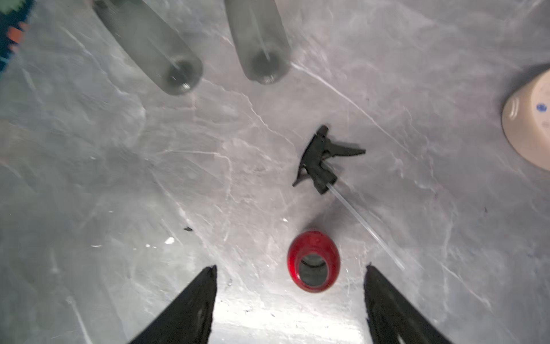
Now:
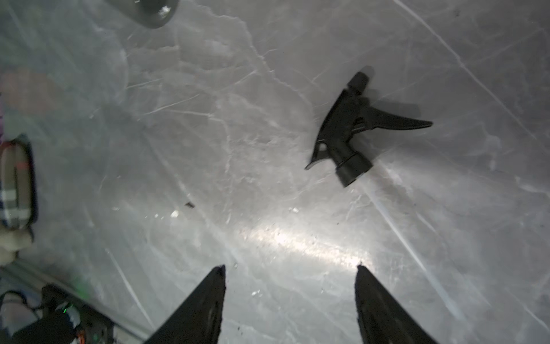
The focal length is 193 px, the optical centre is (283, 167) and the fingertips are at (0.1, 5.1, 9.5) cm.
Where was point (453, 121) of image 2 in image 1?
[377, 152]
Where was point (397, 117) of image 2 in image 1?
[348, 148]
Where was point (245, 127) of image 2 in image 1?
[245, 161]
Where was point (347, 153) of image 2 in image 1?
[320, 170]
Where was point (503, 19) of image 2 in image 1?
[389, 103]
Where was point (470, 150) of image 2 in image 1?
[389, 167]
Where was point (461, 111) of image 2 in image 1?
[380, 146]
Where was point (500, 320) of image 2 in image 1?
[431, 279]
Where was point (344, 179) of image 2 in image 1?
[319, 188]
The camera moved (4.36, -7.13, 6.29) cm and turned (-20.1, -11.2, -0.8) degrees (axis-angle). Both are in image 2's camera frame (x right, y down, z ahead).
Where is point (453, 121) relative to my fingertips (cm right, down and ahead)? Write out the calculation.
In image 1: (377, 152)
Lens distortion: small
With the camera's turn undone = (377, 152) rotated by (20.1, 11.2, 0.8) degrees = (444, 73)
Disparity in y = 73 − 121 = -48 px
Pixels from centre = 73 − 167 = -94 px
Depth = (focal length × move down − pixels from centre × move ahead) ÷ disparity = (193 × (-7.13) − (-94) × 6.29) ÷ (-48) = (-1376.09 − (-591.26)) ÷ (-48) = -784.83 ÷ (-48) = 16.4 cm
Right of the camera ≈ 14.4 cm
Down from the camera ≈ -3.6 cm
From the fingertips = (right, down, depth) − fingertips = (14.4, -3.6, 16.4) − (0.1, 5.1, 9.5) = (14.3, -8.7, 6.9) cm
If I closed now, would that point be between the fingertips? no
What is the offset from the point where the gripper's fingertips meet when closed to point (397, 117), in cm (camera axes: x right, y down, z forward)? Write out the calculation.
In image 1: (348, 148)
Lens distortion: small
With the camera's turn undone = (348, 148) rotated by (20.1, 11.2, 0.8) degrees = (405, 69)
Disparity in y = 69 − 117 = -48 px
Pixels from centre = 69 − 167 = -98 px
Depth = (focal length × move down − pixels from centre × move ahead) ÷ disparity = (193 × (-7.13) − (-98) × 6.29) ÷ (-48) = (-1376.09 − (-616.42)) ÷ (-48) = -759.67 ÷ (-48) = 15.8 cm
Right of the camera ≈ 9.3 cm
Down from the camera ≈ -3.9 cm
From the fingertips = (right, down, depth) − fingertips = (9.3, -3.9, 15.8) − (0.1, 5.1, 9.5) = (9.2, -9.0, 6.3) cm
If I closed now, would that point be between the fingertips? no
